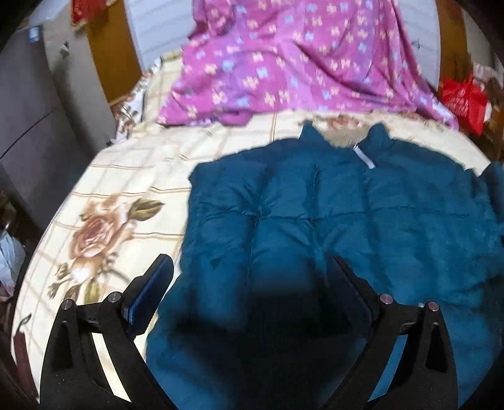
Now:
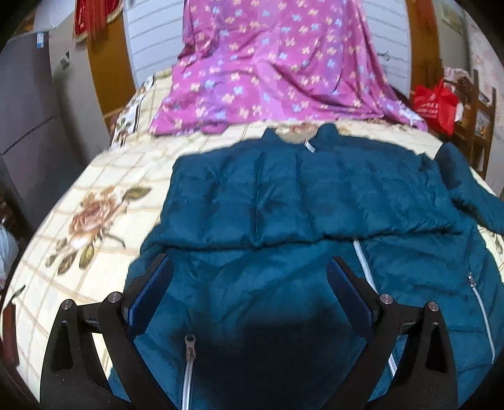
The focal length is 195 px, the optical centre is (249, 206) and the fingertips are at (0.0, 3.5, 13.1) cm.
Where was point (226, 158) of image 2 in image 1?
[263, 172]
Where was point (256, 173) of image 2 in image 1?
[312, 202]
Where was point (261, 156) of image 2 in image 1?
[314, 173]
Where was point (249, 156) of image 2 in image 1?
[295, 170]
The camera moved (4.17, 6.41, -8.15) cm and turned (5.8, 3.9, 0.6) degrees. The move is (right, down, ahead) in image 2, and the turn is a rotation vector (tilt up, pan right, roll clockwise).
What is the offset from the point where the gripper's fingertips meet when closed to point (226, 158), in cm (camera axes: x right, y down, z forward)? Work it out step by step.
Same point in image 1: (263, 172)
Lens distortion: small
With the camera's turn undone = (263, 172) rotated by (-5.8, -3.9, -0.6) degrees = (249, 192)
Disparity in y = 192 - 158 = 34 px
Pixels from centre = 192 - 206 = -14 px
Depth = (focal length * move down - pixels from centre * move ahead) / disparity = (195 * 6.41 - (-14) * (-8.15)) / 34 = (1249.95 - 114.1) / 34 = 1135.85 / 34 = 33.4 cm
Right of the camera ≈ -4.1 cm
Down from the camera ≈ -8.4 cm
Offset = (right, down, depth) - fingertips = (-4.1, -8.4, 33.4) - (0.0, 3.5, 13.1) = (-4.1, -11.9, 20.3) cm
Between the fingers? no
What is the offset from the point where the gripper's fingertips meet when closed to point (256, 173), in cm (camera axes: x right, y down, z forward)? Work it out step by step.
Same point in image 1: (312, 202)
Lens distortion: small
With the camera's turn undone = (312, 202) rotated by (-5.8, -3.9, -0.6) degrees = (298, 221)
Disparity in y = 221 - 173 = 48 px
Pixels from centre = 221 - 206 = 15 px
Depth = (focal length * move down - pixels from centre * move ahead) / disparity = (195 * 6.41 - 15 * (-8.15)) / 48 = (1249.95 - (-122.25)) / 48 = 1372.2 / 48 = 28.6 cm
Right of the camera = (x - centre x) * depth / focal length = (256 - 249) * 28.6 / 195 = 1.0 cm
Down from the camera = (y - centre y) * depth / focal length = (173 - 206) * 28.6 / 195 = -4.8 cm
Offset = (right, down, depth) - fingertips = (1.0, -4.8, 28.6) - (0.0, 3.5, 13.1) = (1.0, -8.3, 15.5) cm
Between the fingers? no
